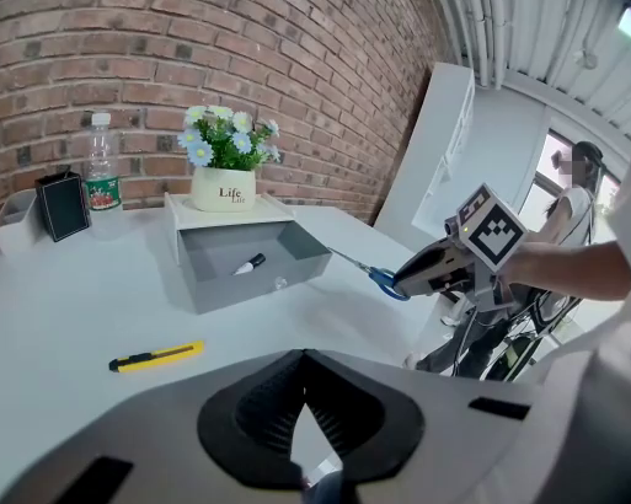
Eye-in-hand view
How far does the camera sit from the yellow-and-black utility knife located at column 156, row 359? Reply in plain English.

13.1 cm or so.

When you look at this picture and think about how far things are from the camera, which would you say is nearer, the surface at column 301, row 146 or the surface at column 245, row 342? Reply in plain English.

The surface at column 245, row 342, I think.

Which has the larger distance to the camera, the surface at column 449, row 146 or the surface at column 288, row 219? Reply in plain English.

The surface at column 449, row 146 lies farther out.

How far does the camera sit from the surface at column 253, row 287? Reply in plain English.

Estimated at 24.7 cm.

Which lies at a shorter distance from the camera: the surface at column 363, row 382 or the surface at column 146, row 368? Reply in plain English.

The nearer one is the surface at column 363, row 382.

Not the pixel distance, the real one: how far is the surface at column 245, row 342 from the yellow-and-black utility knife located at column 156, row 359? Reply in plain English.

Best guess: 10.0 cm.

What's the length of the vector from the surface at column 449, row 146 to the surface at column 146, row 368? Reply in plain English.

I get 153.4 cm.

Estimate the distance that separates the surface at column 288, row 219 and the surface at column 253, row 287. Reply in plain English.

Approximately 18.9 cm.

